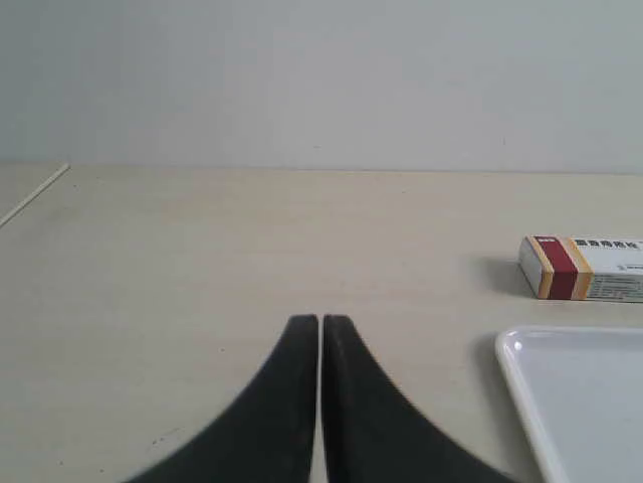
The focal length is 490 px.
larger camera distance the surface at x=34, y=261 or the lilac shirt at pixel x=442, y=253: Lilac shirt not visible
the surface at x=375, y=41 distance from the surface at x=182, y=108: 27.5 cm
the surface at x=469, y=335 to the surface at x=209, y=126 dist: 46.0 cm
